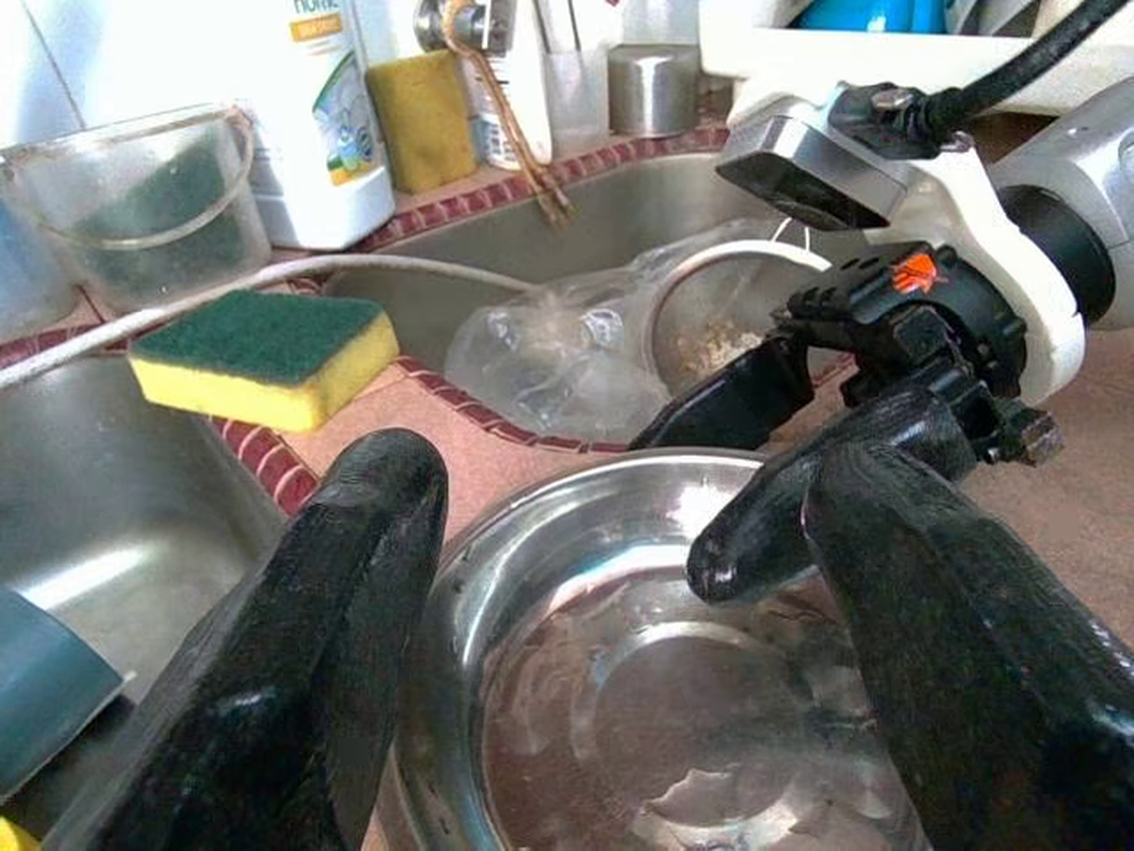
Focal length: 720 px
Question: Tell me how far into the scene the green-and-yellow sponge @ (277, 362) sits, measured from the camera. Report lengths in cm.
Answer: Looks like 29.4 centimeters.

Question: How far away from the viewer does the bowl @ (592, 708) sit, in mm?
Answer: The depth is 177 millimeters.

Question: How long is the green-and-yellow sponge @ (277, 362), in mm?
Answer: 107 millimeters or so.

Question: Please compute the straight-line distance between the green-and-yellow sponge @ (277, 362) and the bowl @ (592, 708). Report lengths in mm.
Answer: Estimated: 197 millimeters.

